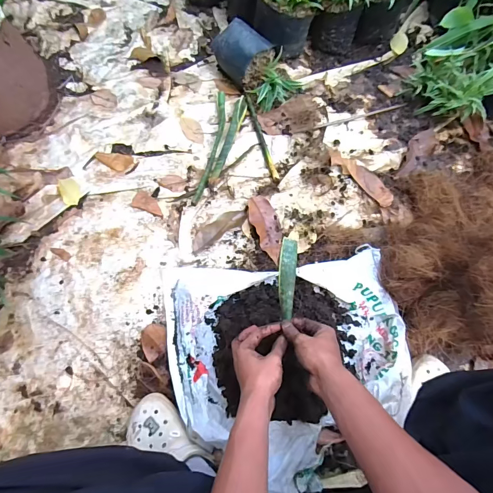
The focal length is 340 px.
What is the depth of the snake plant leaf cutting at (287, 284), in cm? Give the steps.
Endpoints: (290, 238), (284, 320)
Actual span ~ 14.0 cm
Span in pixels = sqrt((290 - 284)**2 + (320 - 238)**2) = 82 px
Distance = focal length * actual span / span in pixels = 340 * 14.0 / 82 = 58.0 cm
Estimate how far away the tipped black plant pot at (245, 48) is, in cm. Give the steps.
Endpoints: (254, 30), (222, 71)
Actual span ~ 12.9 cm
Span in pixels = sqrt((254 - 222)**2 + (71 - 30)**2) = 52 px
Distance = focal length * actual span / span in pixels = 340 * 12.9 / 52 = 84.3 cm
